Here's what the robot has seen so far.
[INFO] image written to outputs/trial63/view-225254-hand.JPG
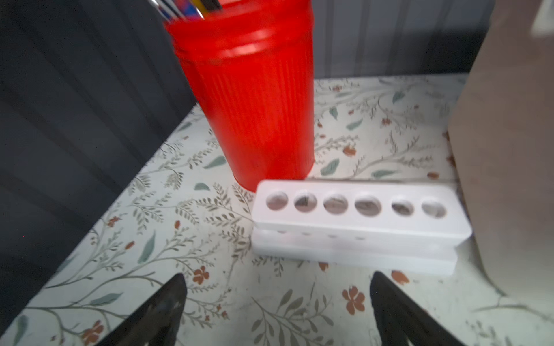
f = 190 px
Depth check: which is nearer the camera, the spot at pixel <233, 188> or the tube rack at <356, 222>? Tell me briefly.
The tube rack at <356, 222>, I think.
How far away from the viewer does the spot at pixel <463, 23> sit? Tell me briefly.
29.8 centimetres or so.
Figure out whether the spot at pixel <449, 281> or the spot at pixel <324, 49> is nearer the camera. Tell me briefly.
The spot at pixel <449, 281> is nearer.
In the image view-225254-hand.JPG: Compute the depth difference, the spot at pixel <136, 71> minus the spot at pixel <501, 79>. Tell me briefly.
The spot at pixel <136, 71> sits 17.2 centimetres further back.
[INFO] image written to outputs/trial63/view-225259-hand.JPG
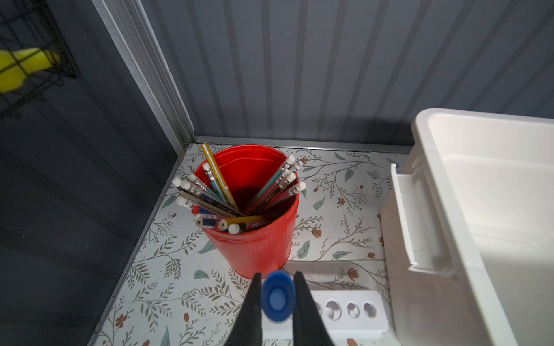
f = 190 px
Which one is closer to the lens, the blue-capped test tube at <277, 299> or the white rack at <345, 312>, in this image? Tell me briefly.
The blue-capped test tube.
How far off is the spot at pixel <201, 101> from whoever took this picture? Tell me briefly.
41.9 centimetres, roughly.
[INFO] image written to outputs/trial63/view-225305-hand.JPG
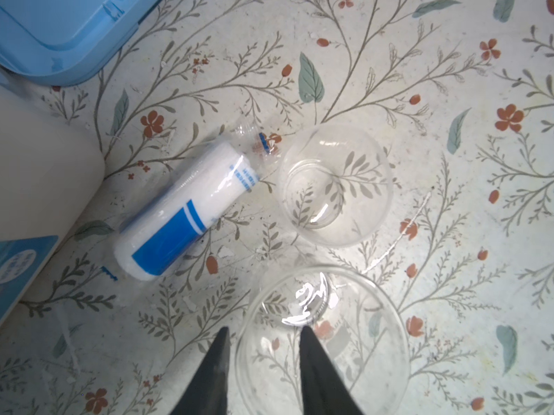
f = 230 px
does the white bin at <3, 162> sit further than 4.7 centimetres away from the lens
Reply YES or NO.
YES
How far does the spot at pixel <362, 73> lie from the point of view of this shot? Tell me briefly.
I'd estimate 16.0 centimetres.
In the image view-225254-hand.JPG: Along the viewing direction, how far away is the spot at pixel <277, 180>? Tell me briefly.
Approximately 20.2 centimetres.
